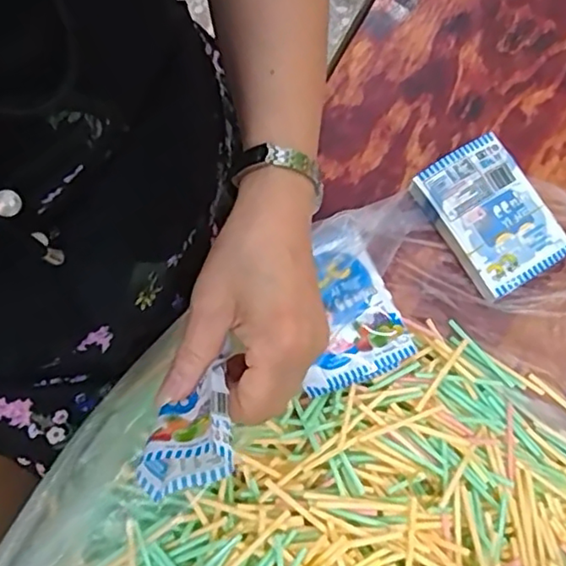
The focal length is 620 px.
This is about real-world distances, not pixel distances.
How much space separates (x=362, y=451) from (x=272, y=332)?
15.3 centimetres

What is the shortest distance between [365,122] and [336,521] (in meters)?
0.290

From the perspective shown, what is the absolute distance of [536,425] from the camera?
1.401ft

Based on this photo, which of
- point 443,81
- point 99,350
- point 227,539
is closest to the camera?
point 227,539

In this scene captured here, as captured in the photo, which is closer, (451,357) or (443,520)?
(443,520)

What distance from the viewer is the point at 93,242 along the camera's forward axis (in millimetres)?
357

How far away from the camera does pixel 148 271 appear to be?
392 millimetres

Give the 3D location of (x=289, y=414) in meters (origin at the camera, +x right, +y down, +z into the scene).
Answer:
(0.004, 0.084, 0.399)

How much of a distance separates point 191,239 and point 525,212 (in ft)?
0.771

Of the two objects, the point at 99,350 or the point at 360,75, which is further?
the point at 360,75

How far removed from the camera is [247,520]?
369 millimetres

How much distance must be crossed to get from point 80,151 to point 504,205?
0.298m

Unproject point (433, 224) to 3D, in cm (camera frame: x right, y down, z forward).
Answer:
(11.2, -4.4, 45.4)

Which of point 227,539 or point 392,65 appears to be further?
point 392,65

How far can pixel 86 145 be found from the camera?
0.848 ft

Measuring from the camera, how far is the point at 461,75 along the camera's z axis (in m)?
0.481

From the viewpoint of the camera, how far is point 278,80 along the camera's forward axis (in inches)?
12.81

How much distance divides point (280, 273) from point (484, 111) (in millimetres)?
269

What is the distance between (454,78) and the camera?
0.480 metres

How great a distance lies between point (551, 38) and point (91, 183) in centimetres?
38.2

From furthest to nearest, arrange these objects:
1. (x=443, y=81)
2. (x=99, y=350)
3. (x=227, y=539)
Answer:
(x=443, y=81) > (x=99, y=350) > (x=227, y=539)

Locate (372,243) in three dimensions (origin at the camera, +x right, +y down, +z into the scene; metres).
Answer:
(0.066, -0.029, 0.450)

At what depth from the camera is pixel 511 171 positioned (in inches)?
17.31
